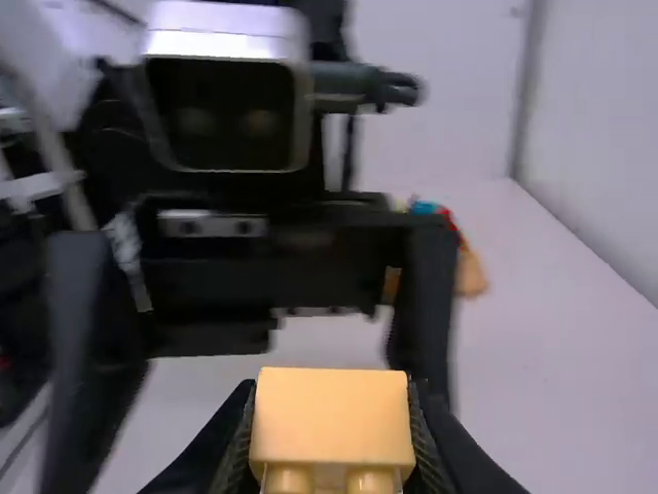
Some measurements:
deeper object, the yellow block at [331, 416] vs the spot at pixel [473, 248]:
spot at pixel [473, 248]
